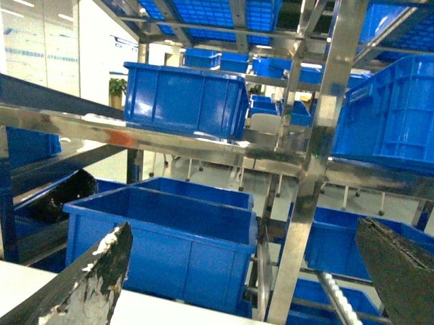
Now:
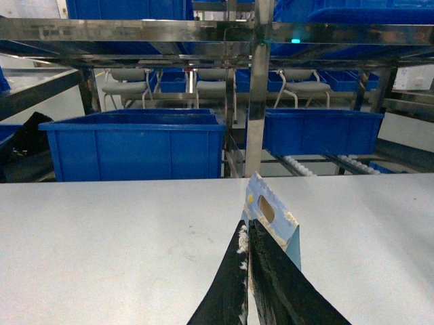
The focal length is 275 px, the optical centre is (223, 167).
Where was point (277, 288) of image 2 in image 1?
on the gripper
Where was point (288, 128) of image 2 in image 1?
[334, 241]
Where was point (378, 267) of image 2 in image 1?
out of view
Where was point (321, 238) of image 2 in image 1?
out of view
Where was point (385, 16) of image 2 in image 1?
out of view
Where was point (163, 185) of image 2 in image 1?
[168, 307]
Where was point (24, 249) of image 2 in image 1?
out of view
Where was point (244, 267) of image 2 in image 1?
on the gripper
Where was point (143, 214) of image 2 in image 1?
out of view
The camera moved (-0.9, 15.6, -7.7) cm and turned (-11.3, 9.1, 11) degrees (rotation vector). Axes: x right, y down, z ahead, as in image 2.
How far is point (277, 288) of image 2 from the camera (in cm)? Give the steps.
Same point in image 1: it moves with the camera, so can't triangulate
Depth ≈ 7.0 cm
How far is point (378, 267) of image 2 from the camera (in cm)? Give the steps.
Same point in image 1: out of view, so can't triangulate
Depth ≈ 44.1 cm
